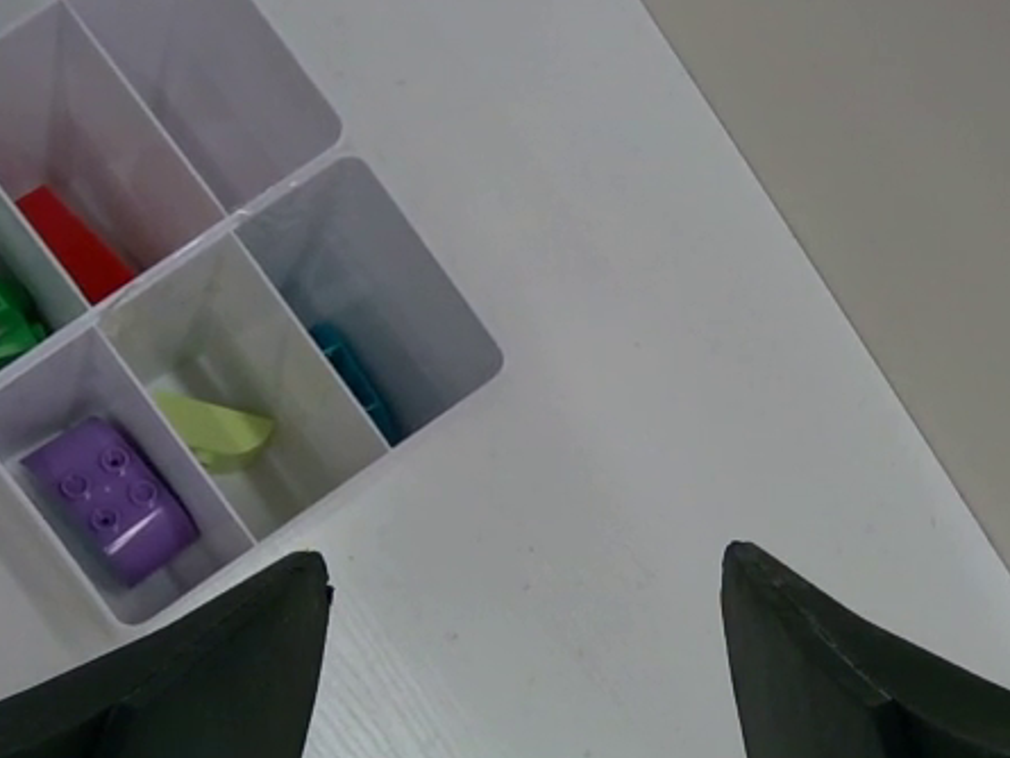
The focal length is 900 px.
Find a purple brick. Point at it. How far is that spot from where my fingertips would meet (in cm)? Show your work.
Where the fingertips would meet: at (524, 569), depth ≈ 14.9 cm
Purple brick: at (89, 470), depth ≈ 32.8 cm
Forward = object depth - fingertip depth = 32.8 - 14.9 = 17.9 cm
Right of the fingertips ≈ -16.7 cm
Down from the fingertips ≈ -1.3 cm
Total distance = √(forward² + right² + down²) = √(17.9² + (-16.7)² + (-1.3)²) = 24.5 cm
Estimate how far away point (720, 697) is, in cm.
46.9
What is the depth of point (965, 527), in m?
0.59
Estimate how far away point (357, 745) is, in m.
0.38
